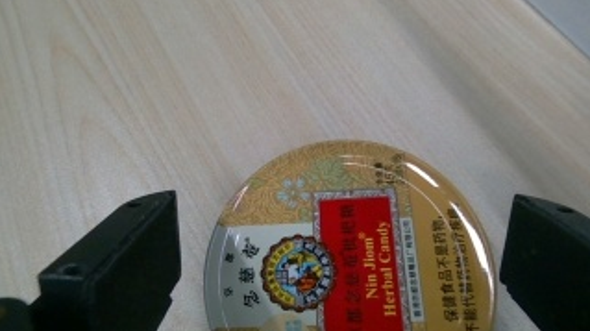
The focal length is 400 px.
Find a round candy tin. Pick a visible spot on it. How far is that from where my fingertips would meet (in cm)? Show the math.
Where the fingertips would meet: pixel (332, 204), depth ≈ 11.2 cm
Round candy tin: pixel (352, 272), depth ≈ 9.6 cm
Forward = object depth − fingertip depth = 9.6 − 11.2 = -1.6 cm
Right of the fingertips ≈ 0.3 cm
Down from the fingertips ≈ 1.5 cm
Straight-line distance = √(forward² + right² + down²) = √((-1.6)² + 0.3² + 1.5²) = 2.2 cm
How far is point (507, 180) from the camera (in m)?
0.125
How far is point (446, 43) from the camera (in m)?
0.144
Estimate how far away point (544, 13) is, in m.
0.145
